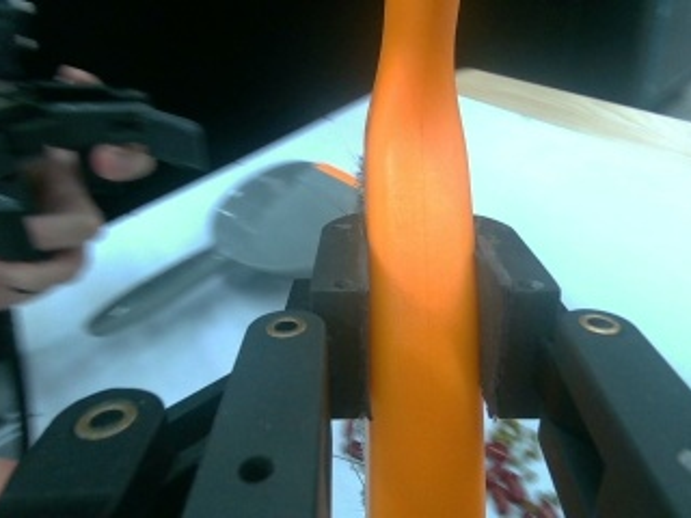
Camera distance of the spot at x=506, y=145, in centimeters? 43.8 cm.
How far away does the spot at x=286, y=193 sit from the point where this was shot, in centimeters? 45.3 cm.
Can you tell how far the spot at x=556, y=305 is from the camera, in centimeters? 7.4 cm.
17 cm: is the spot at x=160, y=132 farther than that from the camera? Yep.
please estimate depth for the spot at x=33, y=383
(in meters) 0.344 m.
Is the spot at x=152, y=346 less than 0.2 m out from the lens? Nope.
